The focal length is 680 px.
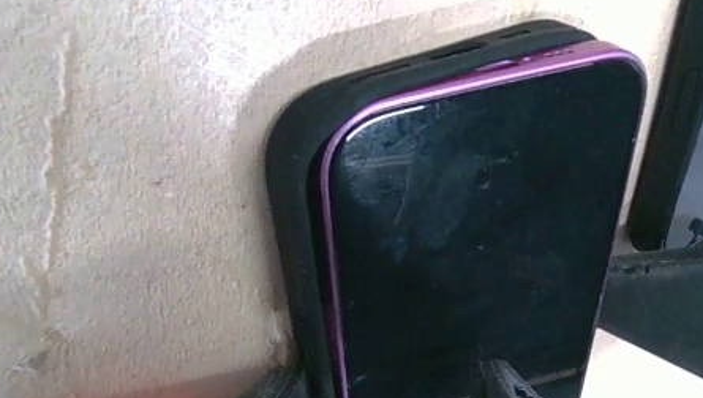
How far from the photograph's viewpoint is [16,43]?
0.305 ft

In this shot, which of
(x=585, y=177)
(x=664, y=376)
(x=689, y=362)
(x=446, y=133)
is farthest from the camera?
(x=664, y=376)

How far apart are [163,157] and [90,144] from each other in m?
0.011

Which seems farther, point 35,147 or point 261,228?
point 261,228

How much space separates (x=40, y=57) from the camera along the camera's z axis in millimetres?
95

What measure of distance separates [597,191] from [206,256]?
0.272 ft

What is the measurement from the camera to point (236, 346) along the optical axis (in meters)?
0.137

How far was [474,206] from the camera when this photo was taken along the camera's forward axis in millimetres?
130

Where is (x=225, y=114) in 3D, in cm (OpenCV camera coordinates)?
(-2.0, -1.3, 11.3)

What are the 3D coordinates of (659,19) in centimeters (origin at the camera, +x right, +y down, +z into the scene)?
(7.4, -4.3, 15.9)

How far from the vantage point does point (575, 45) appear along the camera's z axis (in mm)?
128

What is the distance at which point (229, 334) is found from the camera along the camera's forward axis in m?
0.134

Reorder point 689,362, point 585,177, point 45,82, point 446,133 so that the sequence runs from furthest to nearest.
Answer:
point 689,362
point 585,177
point 446,133
point 45,82

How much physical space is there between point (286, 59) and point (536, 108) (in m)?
0.046

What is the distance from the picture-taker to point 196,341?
0.430 ft

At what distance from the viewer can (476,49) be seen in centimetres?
12.5

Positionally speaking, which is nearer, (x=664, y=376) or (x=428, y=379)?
(x=428, y=379)

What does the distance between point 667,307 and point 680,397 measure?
0.520ft

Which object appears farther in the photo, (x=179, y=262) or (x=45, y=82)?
(x=179, y=262)

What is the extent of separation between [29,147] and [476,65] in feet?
0.233

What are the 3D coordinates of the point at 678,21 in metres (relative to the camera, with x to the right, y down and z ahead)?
(0.081, -0.044, 0.163)

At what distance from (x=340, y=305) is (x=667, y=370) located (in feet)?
0.689

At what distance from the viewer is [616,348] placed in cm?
23.6
